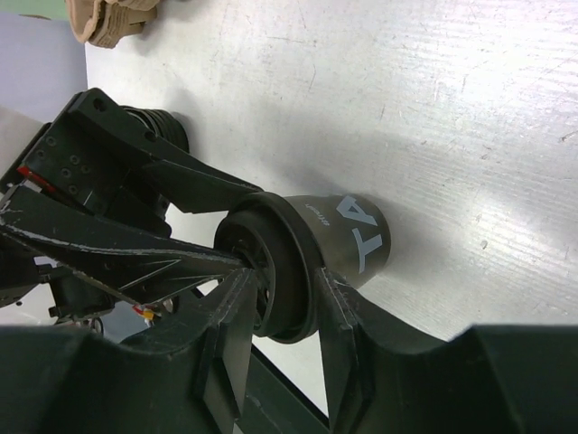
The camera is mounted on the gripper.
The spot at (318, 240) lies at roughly 18.2cm from the camera.
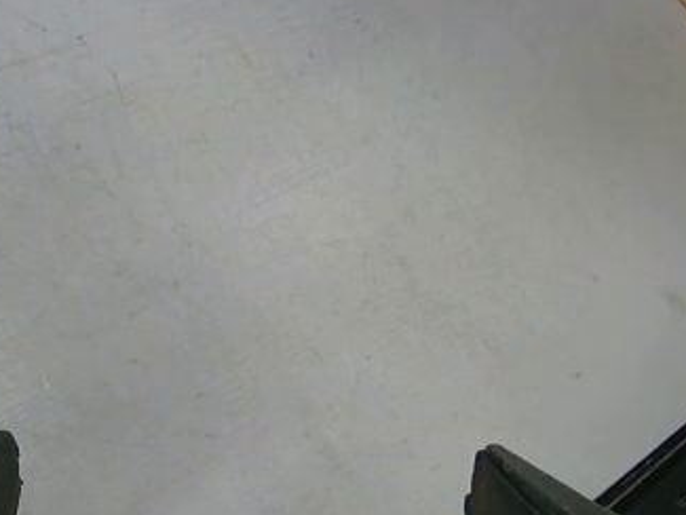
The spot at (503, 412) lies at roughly 41.6cm from the camera.
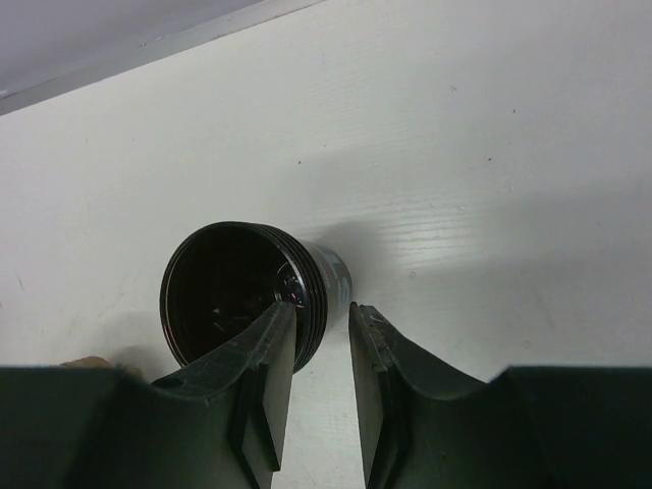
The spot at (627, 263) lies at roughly 23.7cm from the camera.
